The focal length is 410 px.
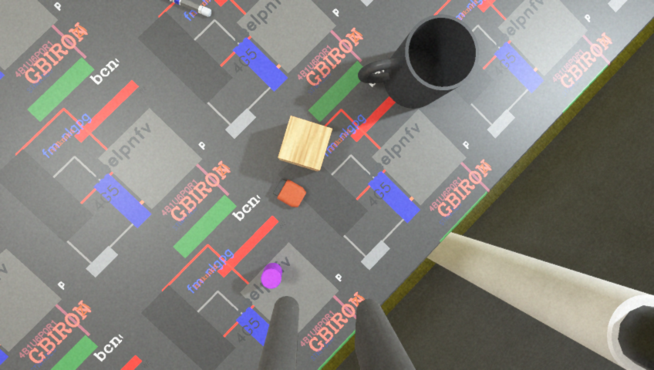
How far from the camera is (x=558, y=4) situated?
1.562ft

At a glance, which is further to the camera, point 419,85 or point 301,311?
point 301,311

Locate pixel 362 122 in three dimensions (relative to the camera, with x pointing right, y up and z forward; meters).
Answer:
(0.039, 0.070, 0.459)

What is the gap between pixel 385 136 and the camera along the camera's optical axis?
1.512 feet

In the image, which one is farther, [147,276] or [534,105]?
[534,105]

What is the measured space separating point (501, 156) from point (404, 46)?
18.7cm

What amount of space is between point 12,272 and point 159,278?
0.149 meters

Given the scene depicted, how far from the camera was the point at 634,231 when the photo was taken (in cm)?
73.2

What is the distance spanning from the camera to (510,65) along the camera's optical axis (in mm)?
472

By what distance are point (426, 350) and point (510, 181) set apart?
63.4cm

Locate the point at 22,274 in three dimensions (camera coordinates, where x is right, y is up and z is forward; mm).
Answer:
(-318, -94, 431)

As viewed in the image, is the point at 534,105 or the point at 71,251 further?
the point at 534,105

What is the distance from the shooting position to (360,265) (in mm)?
459

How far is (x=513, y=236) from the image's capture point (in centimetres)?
104.7

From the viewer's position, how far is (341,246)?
18.01 inches

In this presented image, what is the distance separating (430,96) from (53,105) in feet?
1.277

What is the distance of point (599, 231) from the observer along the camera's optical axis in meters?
0.804
